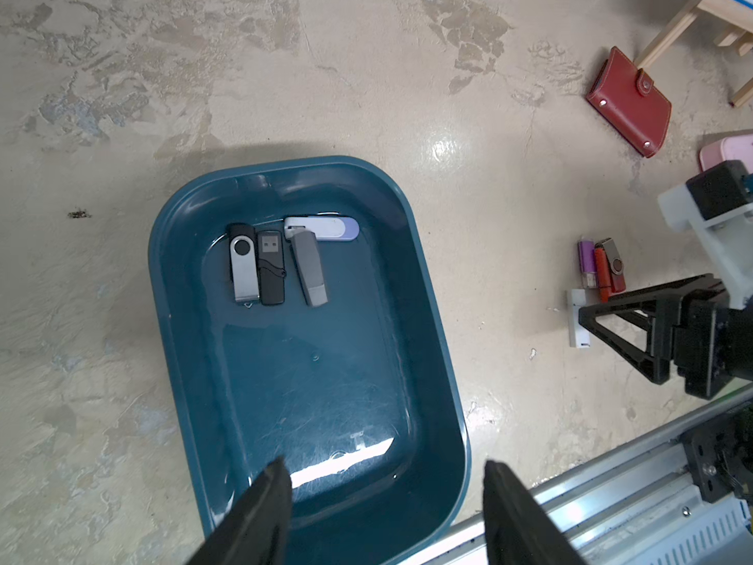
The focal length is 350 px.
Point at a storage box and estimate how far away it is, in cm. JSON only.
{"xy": [311, 368], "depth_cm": 26.9}
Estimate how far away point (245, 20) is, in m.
0.290
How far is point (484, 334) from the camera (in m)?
0.322
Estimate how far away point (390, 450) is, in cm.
28.0
